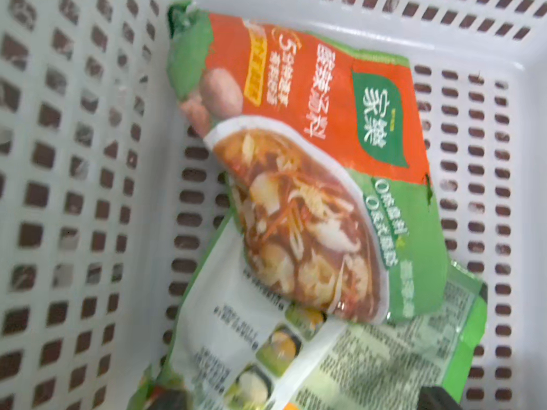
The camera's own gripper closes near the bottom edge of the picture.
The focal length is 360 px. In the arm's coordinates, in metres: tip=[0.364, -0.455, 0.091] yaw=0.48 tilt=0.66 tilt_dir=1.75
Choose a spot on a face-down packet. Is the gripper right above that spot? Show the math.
Face-down packet: pixel (288, 379)
Going straight down, the gripper lands at: (276, 359)
Gap right in the picture ~ 0.006 m
Gap up in the picture ~ -0.008 m
Picture right, in the arm's axes = (cos(yaw), sin(yaw)) = (cos(0.48), sin(0.48)) = (0.887, 0.462)
Picture up, in the arm's axes = (-sin(yaw), cos(yaw)) = (-0.462, 0.887)
Move = gap right * picture right + gap up * picture up = 0.006 * (0.887, 0.462) + (-0.008) * (-0.462, 0.887) = (0.009, -0.004) m
New position = tip + move = (0.364, -0.455) + (0.009, -0.004) = (0.373, -0.459) m
Length of the move = sqrt(0.009**2 + (-0.004)**2) = 0.010 m
Lined up (within 0.02 m)? 0.010 < 0.02, so yes
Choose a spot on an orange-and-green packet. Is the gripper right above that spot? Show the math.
Orange-and-green packet: pixel (305, 171)
Going straight down, the gripper lands at: (276, 359)
Gap right in the picture ~ 0.011 m
Gap up in the picture ~ 0.070 m
Picture right, in the arm's axes = (cos(yaw), sin(yaw)) = (cos(0.48), sin(0.48)) = (0.887, 0.462)
Picture up, in the arm's axes = (-sin(yaw), cos(yaw)) = (-0.462, 0.887)
Move = gap right * picture right + gap up * picture up = 0.011 * (0.887, 0.462) + 0.070 * (-0.462, 0.887) = (-0.023, 0.067) m
New position = tip + move = (0.364, -0.455) + (-0.023, 0.067) = (0.341, -0.388) m
Length of the move = sqrt((-0.023)**2 + 0.067**2) = 0.071 m
Lined up (within 0.02 m)? 0.071 >= 0.02, so no
